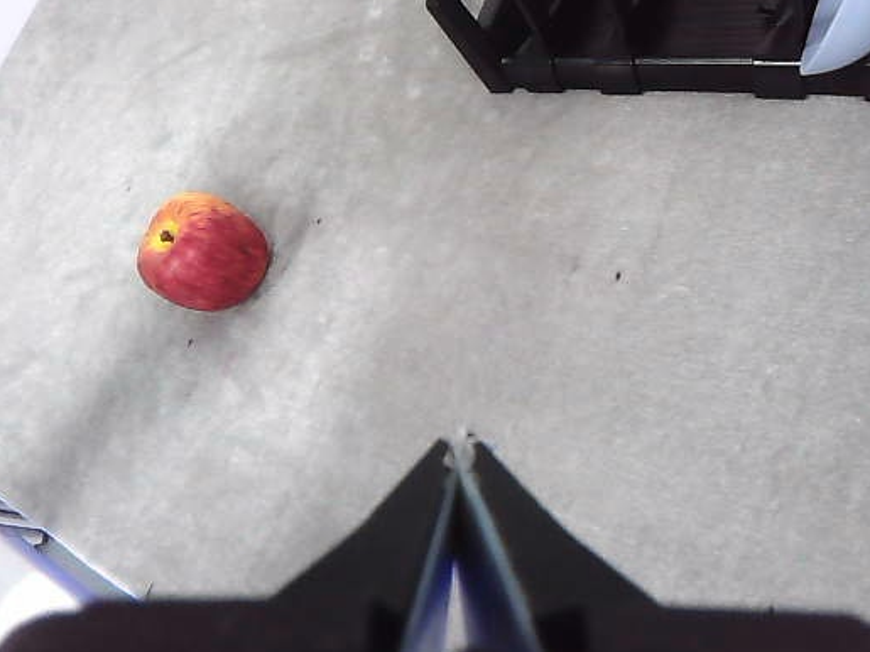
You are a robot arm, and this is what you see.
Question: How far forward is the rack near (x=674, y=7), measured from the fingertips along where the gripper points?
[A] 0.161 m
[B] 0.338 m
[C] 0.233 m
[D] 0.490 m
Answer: [B] 0.338 m

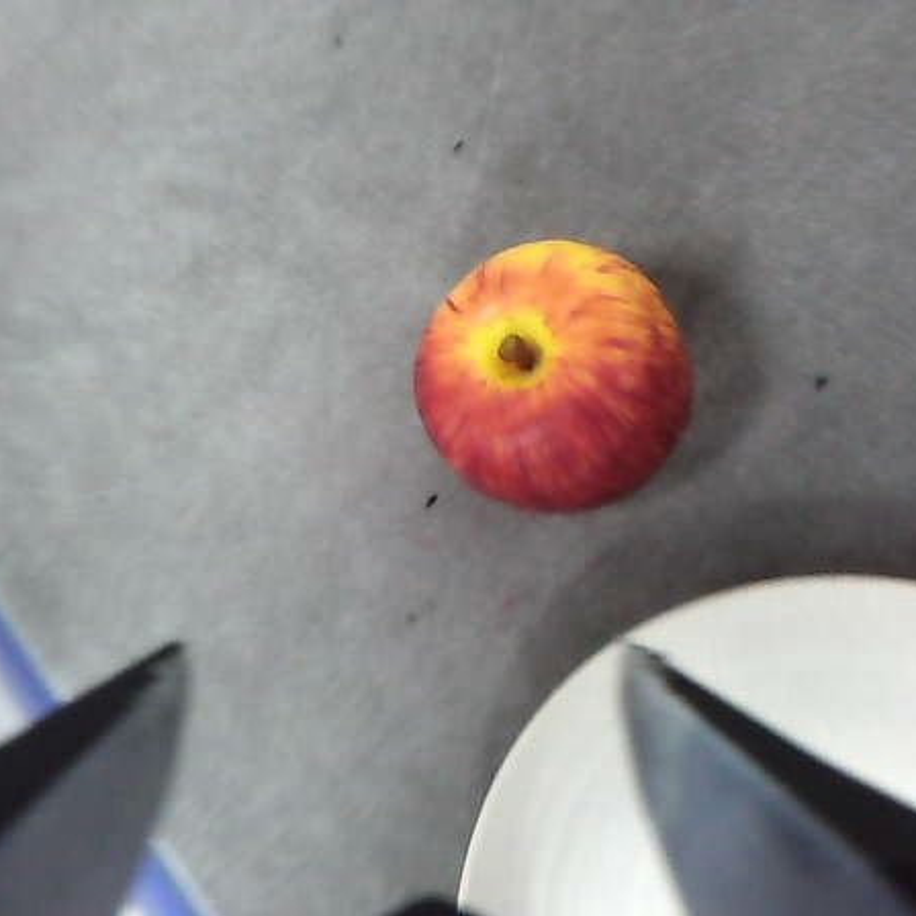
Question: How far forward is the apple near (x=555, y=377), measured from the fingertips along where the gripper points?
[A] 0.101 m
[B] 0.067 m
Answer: [A] 0.101 m

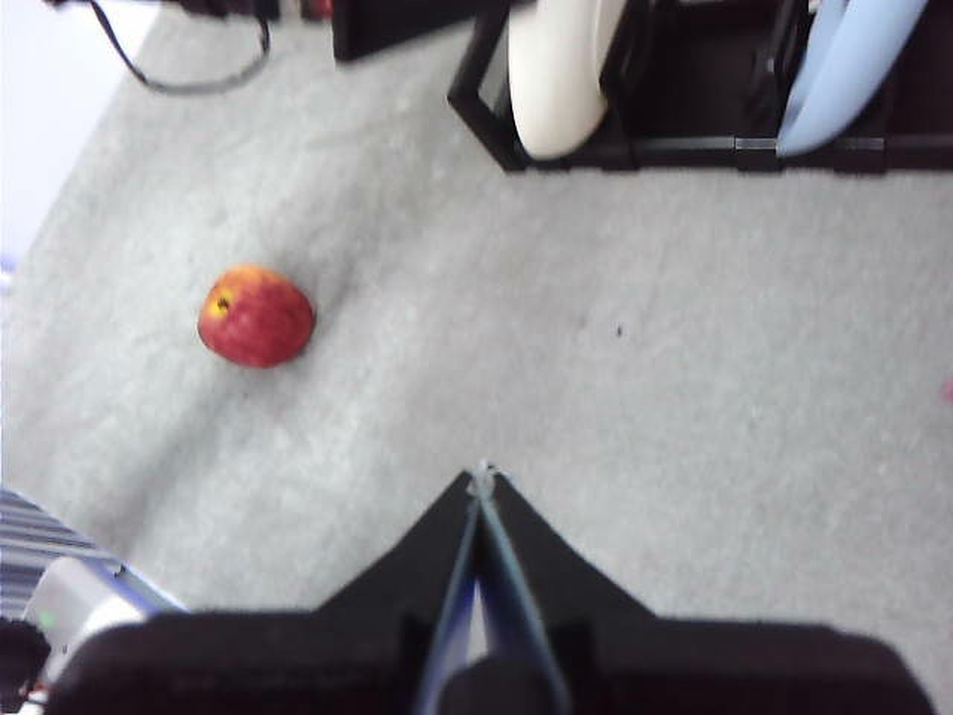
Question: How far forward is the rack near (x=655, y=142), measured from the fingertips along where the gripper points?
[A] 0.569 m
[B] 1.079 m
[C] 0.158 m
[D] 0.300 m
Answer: [D] 0.300 m

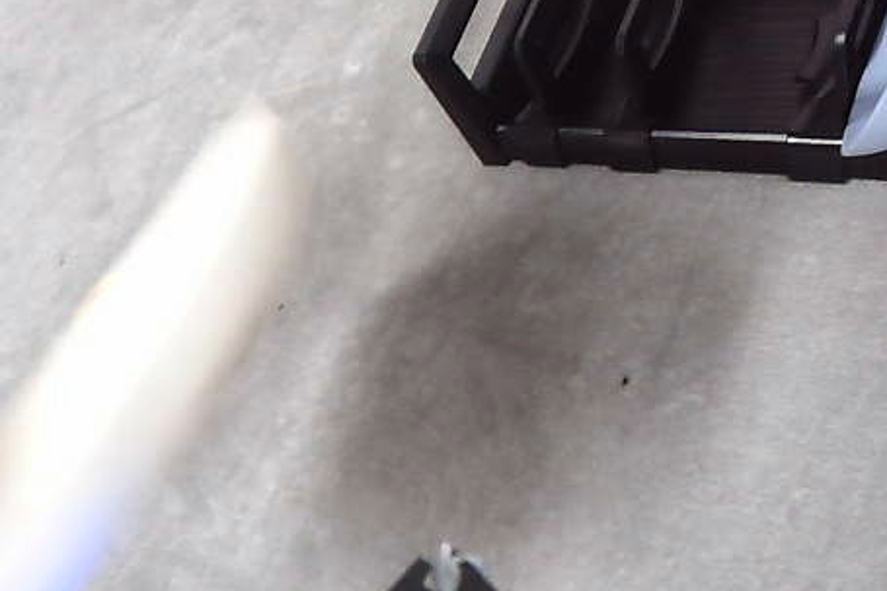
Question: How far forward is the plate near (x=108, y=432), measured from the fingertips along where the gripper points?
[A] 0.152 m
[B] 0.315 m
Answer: [A] 0.152 m

